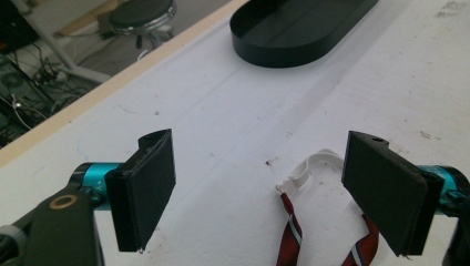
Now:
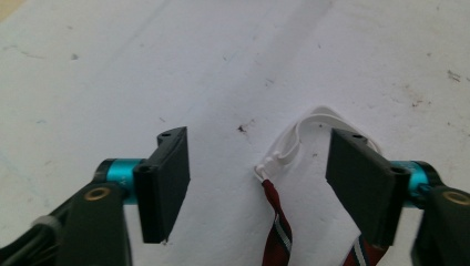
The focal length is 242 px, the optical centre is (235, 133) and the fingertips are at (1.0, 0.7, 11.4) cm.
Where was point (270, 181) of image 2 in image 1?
[287, 194]
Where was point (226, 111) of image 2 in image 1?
[257, 151]
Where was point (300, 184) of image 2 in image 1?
[310, 202]
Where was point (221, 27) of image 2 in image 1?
[257, 99]
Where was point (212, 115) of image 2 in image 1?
[247, 153]
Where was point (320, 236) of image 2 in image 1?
[325, 241]
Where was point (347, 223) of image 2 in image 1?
[346, 233]
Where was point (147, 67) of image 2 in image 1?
[205, 121]
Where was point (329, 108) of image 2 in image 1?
[331, 150]
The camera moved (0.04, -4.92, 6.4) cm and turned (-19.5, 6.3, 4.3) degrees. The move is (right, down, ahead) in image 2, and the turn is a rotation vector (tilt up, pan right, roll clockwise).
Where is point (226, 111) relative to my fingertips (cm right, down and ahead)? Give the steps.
Same point in image 1: (257, 151)
Lens distortion: small
Without the rotation = (257, 151) rotated by (19.5, -6.3, -4.3) degrees = (229, 66)
Disparity in y = 66 − 111 = -45 px
Pixels from centre = 66 − 133 = -67 px
Depth = (focal length × move down − pixels from centre × move ahead) / disparity = (242 × (-4.92) − (-67) × 6.4) / (-45) = (-1190.64 − (-428.8)) / (-45) = -761.84 / (-45) = 16.9 cm
Right of the camera = (x − centre x) × depth / focal length = (226 − 235) × 16.9 / 242 = -0.6 cm
Down from the camera = (y − centre y) × depth / focal length = (111 − 133) × 16.9 / 242 = -1.5 cm
From the fingertips = (right, down, depth) − fingertips = (-0.6, -1.5, 16.9) − (1.0, 0.7, 11.4) = (-1.6, -2.2, 5.5) cm
Is that point where the fingertips would close? no
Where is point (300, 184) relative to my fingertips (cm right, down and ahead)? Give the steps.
Same point in image 1: (310, 202)
Lens distortion: small
Without the rotation = (310, 202) rotated by (19.5, -6.3, -4.3) degrees = (281, 113)
Disparity in y = 113 − 184 = -71 px
Pixels from centre = 113 − 133 = -20 px
Depth = (focal length × move down − pixels from centre × move ahead) / disparity = (242 × (-4.92) − (-20) × 6.4) / (-71) = (-1190.64 − (-128)) / (-71) = -1062.64 / (-71) = 15.0 cm
Right of the camera = (x − centre x) × depth / focal length = (300 − 235) × 15.0 / 242 = 4.0 cm
Down from the camera = (y − centre y) × depth / focal length = (184 − 133) × 15.0 / 242 = 3.2 cm
From the fingertips = (right, down, depth) − fingertips = (4.0, 3.2, 15.0) − (1.0, 0.7, 11.4) = (3.0, 2.5, 3.6) cm
Is that point where the fingertips would close? no
